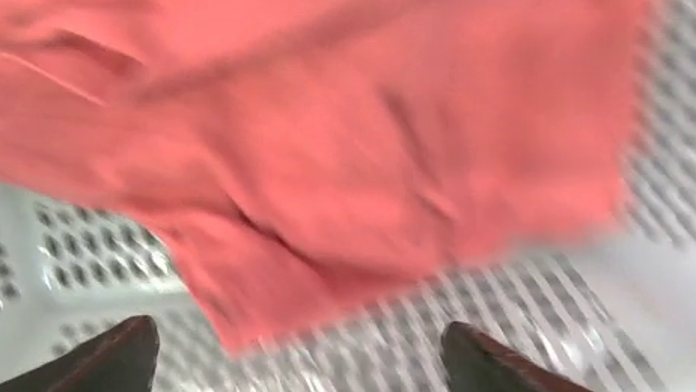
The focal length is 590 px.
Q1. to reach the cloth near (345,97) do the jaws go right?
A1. yes

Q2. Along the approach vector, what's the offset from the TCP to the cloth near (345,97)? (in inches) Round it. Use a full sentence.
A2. The gripper's remaining advance to be level with the cloth near (345,97) is 4 inches.

